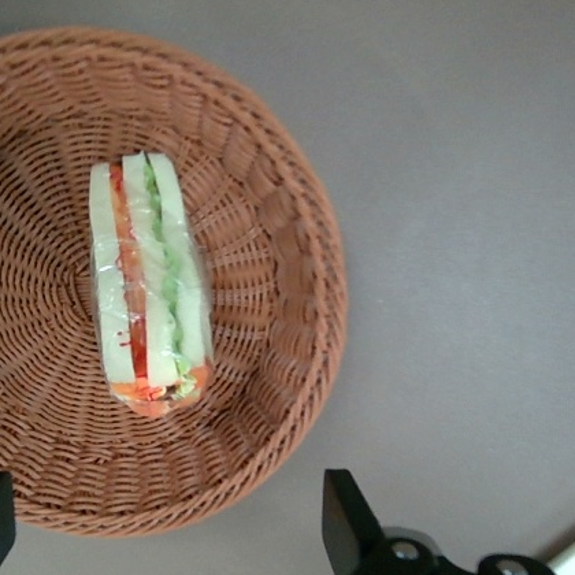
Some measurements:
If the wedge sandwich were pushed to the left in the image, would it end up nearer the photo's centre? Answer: no
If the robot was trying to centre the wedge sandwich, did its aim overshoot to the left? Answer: no
